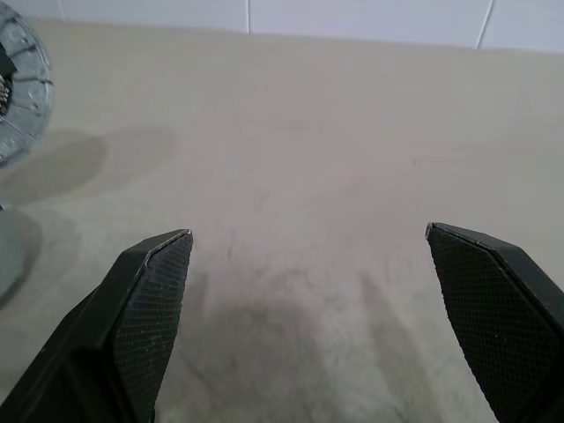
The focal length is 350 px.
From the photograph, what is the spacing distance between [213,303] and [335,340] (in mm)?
54

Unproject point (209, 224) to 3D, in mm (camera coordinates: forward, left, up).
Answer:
(192, 38, -8)

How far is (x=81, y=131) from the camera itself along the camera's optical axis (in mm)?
282

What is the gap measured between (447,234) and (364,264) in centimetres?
8.0

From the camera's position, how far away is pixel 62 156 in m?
0.250

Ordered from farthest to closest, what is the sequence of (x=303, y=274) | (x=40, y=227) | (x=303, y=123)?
(x=303, y=123) > (x=40, y=227) > (x=303, y=274)

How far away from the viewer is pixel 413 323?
5.68 inches

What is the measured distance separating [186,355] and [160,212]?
3.61 inches

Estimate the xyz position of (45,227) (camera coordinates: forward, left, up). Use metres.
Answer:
(0.186, 0.126, -0.010)

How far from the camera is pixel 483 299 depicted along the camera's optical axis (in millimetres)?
77

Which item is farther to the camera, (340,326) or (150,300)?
(340,326)

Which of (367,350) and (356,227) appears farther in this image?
(356,227)

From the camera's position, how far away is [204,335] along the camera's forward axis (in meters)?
0.140

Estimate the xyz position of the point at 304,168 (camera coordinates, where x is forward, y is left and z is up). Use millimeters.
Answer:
(237, -18, 28)

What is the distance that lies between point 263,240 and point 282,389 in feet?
0.253

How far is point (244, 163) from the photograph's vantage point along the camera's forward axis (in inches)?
9.55

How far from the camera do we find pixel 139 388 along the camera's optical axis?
65mm

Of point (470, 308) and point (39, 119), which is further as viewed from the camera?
point (39, 119)

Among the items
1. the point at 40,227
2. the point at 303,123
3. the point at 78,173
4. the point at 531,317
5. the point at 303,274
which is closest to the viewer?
the point at 531,317

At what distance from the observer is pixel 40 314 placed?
14.3cm

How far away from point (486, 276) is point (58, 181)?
0.797 ft

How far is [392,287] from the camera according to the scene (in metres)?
0.158

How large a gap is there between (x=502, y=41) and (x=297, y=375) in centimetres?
60.2
